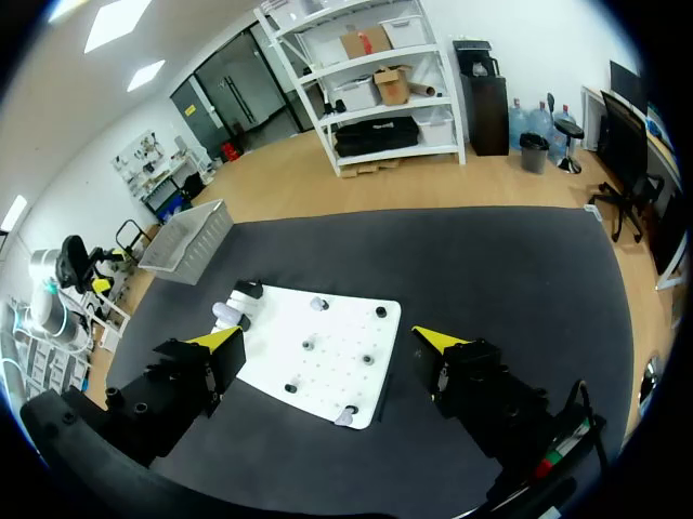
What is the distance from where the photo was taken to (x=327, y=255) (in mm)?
380

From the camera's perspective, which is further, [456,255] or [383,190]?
[383,190]

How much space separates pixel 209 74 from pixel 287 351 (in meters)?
4.949

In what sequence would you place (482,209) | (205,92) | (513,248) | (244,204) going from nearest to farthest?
(513,248) → (482,209) → (244,204) → (205,92)

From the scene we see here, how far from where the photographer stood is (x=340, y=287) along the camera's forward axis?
12.91 inches

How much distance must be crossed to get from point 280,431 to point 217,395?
218 mm

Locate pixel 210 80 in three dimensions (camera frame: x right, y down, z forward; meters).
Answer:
(-2.365, -3.300, 3.000)

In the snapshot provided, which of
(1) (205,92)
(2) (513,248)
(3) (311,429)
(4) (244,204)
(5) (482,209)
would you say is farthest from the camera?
(1) (205,92)

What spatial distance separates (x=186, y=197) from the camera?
138.54 inches

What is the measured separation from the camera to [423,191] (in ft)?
5.094

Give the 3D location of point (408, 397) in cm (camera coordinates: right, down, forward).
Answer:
(7.9, 15.3, 19.6)

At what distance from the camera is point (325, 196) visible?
1964 mm

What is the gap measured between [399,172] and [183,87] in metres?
4.822

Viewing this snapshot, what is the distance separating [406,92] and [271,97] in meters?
2.986

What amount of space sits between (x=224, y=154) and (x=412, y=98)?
13.933ft

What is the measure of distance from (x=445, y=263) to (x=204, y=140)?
555.6 cm

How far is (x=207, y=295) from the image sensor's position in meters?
0.435

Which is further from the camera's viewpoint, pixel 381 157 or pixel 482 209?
pixel 381 157

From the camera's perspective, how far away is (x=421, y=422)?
17.2 cm

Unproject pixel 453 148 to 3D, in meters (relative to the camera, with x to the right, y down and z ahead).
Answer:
(0.972, -0.841, 1.549)

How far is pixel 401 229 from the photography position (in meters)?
0.357

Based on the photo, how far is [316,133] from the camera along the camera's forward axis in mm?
3349

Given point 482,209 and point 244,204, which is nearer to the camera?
point 482,209
